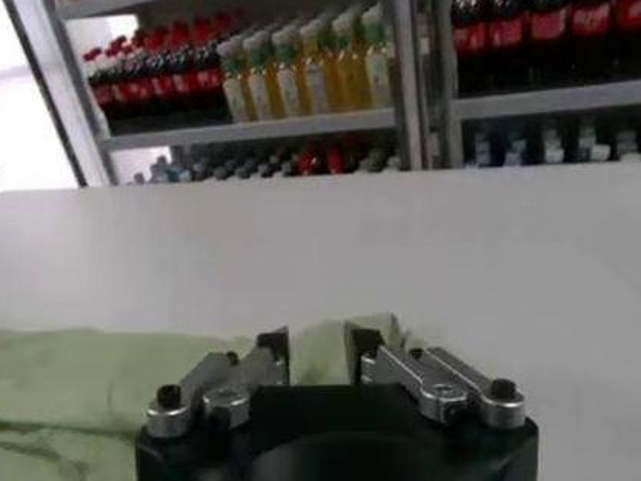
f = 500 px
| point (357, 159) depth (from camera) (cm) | 126.9 |
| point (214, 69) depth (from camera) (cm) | 121.1 |
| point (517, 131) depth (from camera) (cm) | 118.8 |
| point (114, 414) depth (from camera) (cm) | 32.4 |
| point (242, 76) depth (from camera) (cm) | 119.1 |
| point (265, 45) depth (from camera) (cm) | 116.0 |
